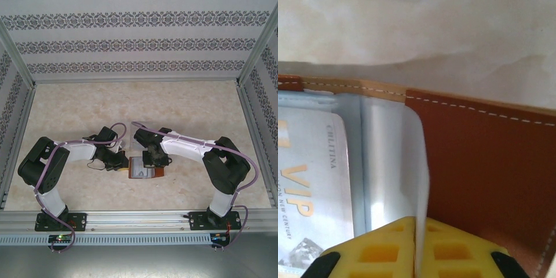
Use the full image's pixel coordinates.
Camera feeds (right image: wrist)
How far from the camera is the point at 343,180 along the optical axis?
9.3 centimetres

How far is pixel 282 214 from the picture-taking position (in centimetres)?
10.2

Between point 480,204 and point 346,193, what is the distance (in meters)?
0.055

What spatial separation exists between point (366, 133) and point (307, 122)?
0.073 ft

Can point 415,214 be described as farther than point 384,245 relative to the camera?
Yes

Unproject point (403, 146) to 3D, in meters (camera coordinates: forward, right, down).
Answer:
(0.093, -0.006, 0.003)

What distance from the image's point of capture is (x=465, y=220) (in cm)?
9.3

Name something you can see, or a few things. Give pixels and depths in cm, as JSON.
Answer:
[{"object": "pale credit card printed VIP", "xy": [294, 191], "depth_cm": 9.7}, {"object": "thin pale sleeve leaf", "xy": [393, 162], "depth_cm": 9.7}]

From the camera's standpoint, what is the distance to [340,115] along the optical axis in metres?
0.084

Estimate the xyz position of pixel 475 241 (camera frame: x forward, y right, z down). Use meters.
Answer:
(0.069, 0.018, 0.031)

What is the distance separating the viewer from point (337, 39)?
0.285ft

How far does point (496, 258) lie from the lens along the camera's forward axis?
0.196 feet

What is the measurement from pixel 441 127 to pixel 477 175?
0.077ft

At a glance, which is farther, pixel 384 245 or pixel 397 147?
pixel 397 147

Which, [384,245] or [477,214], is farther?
[477,214]

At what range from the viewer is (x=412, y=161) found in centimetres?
9.4

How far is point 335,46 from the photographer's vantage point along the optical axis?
88 millimetres

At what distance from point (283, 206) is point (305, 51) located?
0.222ft
